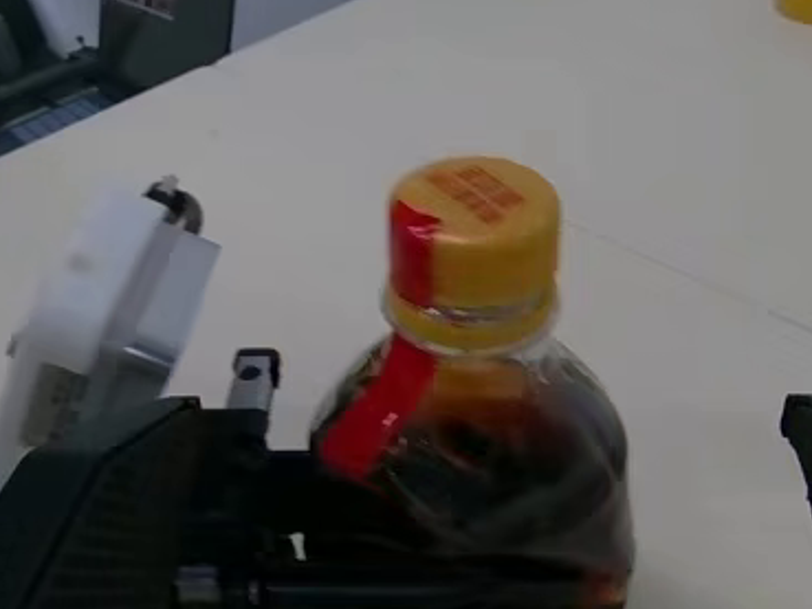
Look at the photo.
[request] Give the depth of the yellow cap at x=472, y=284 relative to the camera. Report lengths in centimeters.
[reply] 14.2
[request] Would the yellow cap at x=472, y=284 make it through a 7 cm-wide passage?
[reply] Yes.
